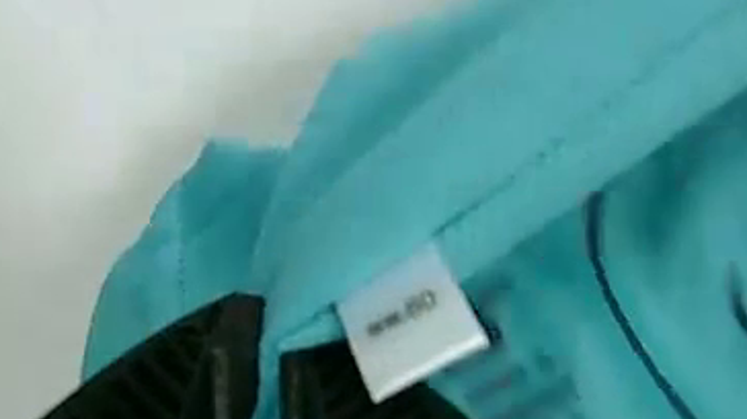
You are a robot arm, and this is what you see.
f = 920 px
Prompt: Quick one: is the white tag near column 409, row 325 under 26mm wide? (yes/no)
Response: Yes.

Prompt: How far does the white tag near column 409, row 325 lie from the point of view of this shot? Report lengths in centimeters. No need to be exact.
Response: 11cm.

